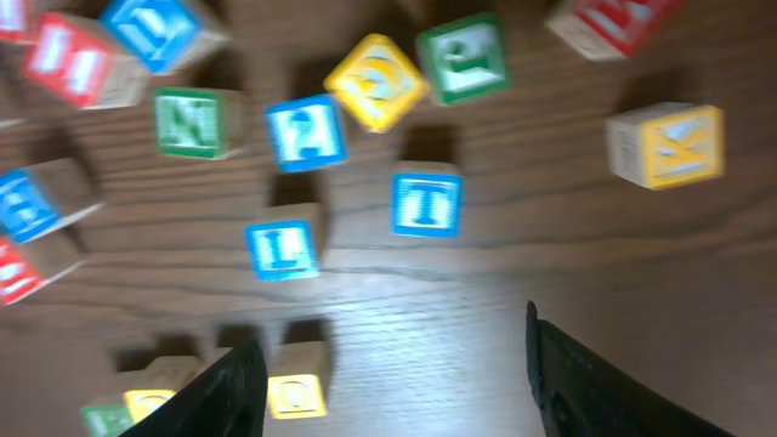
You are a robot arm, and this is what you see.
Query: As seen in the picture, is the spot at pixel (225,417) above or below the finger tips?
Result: below
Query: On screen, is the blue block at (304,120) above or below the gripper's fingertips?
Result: above
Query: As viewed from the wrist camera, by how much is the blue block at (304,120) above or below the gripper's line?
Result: 38 mm up
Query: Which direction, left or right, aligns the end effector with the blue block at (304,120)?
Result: left
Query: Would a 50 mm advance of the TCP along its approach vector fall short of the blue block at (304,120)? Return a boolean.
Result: true
